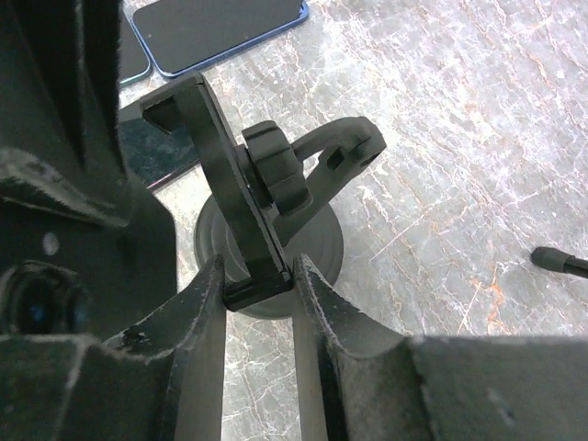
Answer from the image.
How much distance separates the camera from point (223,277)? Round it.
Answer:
13 cm
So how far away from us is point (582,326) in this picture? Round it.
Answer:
34 cm
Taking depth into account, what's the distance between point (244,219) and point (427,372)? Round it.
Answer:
9 cm
